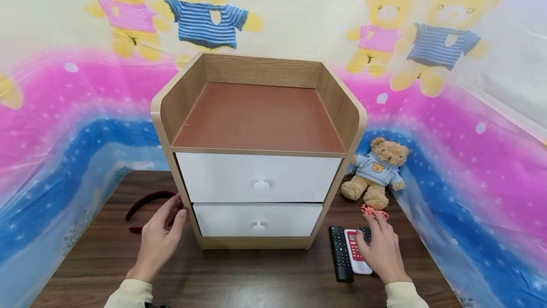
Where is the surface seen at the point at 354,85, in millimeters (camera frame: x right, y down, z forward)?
(237, -239, 658)

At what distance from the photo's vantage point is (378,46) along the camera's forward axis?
0.598 metres

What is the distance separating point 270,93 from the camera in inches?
21.29

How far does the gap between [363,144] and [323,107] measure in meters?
0.418

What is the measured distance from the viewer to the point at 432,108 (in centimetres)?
66.6

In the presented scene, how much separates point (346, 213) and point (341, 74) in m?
0.504

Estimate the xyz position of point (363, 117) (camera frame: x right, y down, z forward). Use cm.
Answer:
(12.6, -6.3, 31.5)

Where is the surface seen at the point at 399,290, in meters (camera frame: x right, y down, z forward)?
(0.222, 0.273, 0.389)

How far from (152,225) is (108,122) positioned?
1.630ft

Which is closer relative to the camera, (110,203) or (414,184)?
(110,203)

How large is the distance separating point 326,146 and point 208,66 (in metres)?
0.364

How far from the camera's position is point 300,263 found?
583 millimetres

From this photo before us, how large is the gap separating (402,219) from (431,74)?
52.5cm

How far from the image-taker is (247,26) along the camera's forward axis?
559 millimetres

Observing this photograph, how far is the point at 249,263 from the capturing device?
1.879 feet

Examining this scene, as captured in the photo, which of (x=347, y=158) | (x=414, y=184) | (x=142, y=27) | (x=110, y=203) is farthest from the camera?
(x=414, y=184)

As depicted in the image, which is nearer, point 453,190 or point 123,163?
point 453,190

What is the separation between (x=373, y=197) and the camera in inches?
28.78

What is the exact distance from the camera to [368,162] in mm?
803

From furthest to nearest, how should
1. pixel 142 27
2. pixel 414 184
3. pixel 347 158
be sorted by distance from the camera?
pixel 414 184, pixel 142 27, pixel 347 158

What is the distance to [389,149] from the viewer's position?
763 mm

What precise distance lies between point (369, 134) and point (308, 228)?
0.472 metres

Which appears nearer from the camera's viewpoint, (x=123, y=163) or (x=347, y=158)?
(x=347, y=158)
